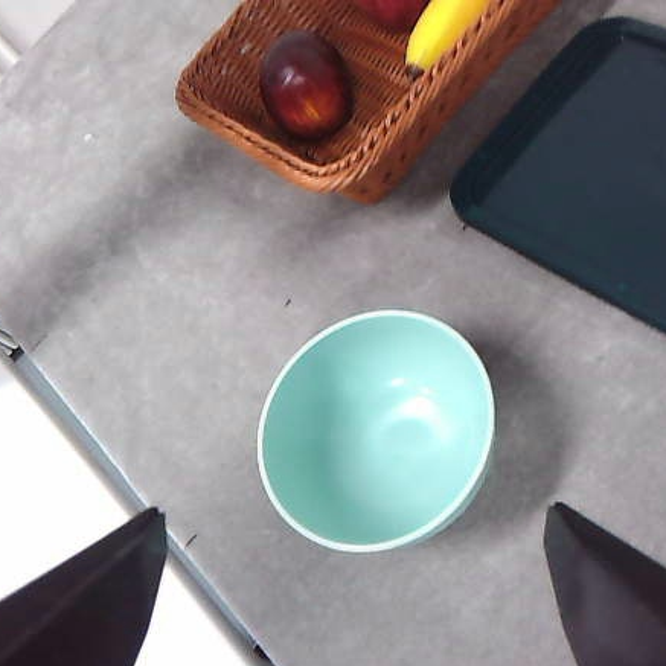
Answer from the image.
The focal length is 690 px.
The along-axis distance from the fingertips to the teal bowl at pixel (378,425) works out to 0.228 m.
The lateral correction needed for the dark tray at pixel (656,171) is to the right.
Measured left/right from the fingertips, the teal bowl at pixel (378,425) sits 0.012 m right.
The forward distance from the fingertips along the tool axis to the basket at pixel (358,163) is 0.296 m.
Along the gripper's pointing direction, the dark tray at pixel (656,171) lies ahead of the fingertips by 0.287 m.
